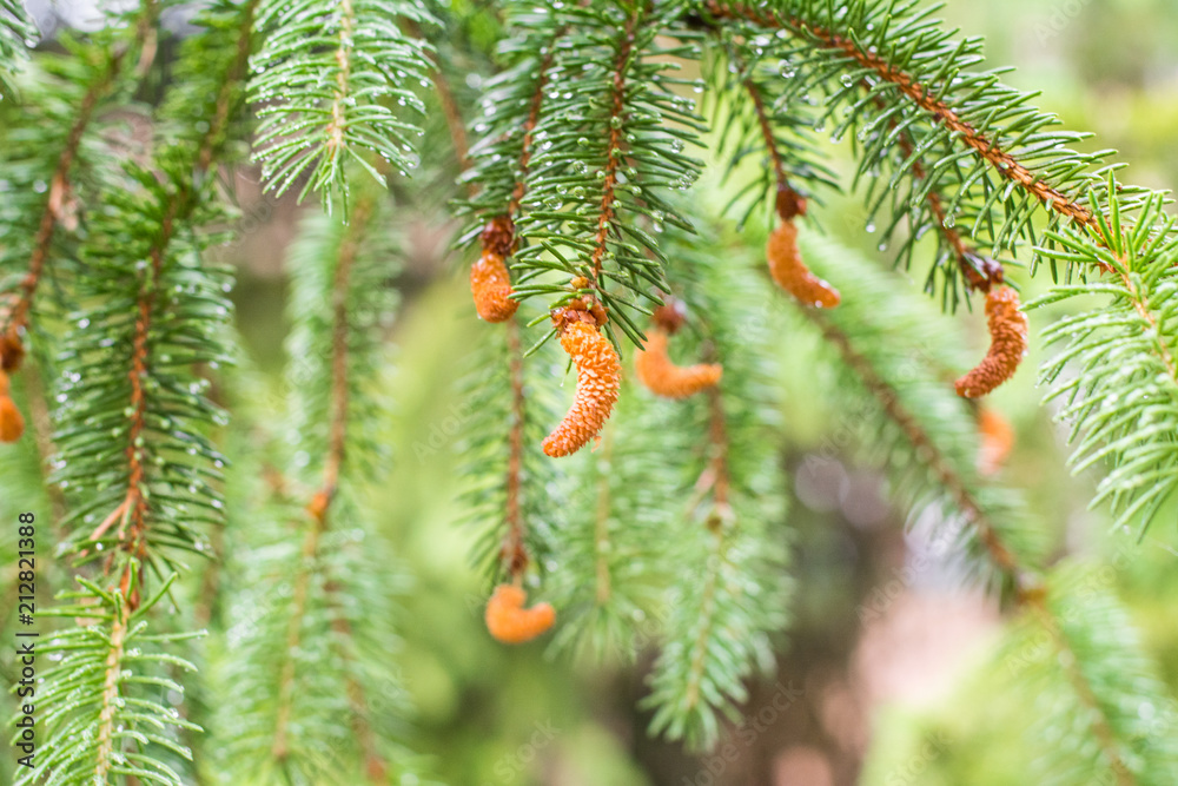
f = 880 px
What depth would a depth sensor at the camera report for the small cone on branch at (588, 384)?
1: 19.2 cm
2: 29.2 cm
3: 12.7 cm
3: 12.7 cm

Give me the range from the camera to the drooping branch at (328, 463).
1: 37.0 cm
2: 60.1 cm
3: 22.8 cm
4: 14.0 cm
3: 22.8 cm

